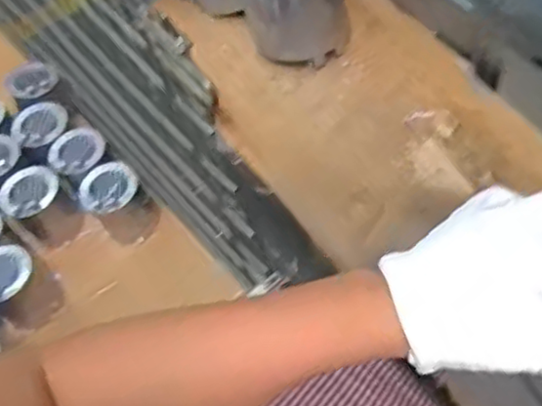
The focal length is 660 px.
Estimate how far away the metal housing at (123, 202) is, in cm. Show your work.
Edges: (90, 171), (152, 234)
Actual size ≈ 14.4 cm
Size in the image = √((152 - 90)² + (234 - 171)²) = 88 px
Depth = focal length × actual size / size in the image = 660 × 14.4 / 88 = 108.0 cm
